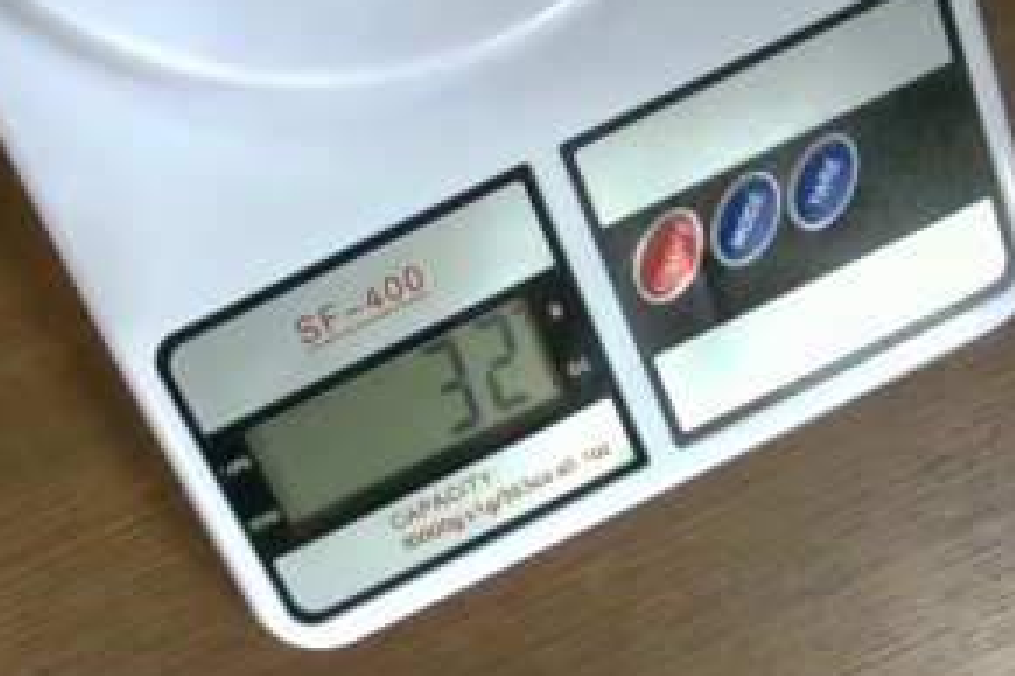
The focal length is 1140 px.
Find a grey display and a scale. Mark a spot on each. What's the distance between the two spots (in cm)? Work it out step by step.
Grey display: at (463, 387), depth ≈ 19.1 cm
Scale: at (526, 183), depth ≈ 18.3 cm
Offset across the image ≈ 3.3 cm
Depth offset = 19.1 − 18.3 = 0.8 cm
Total distance = √(offset across the image² + depth offset²) = √(3.3² + 0.8²) = 3.4 cm
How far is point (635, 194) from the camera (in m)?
0.186
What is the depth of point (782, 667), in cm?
22.4
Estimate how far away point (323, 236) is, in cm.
18.0
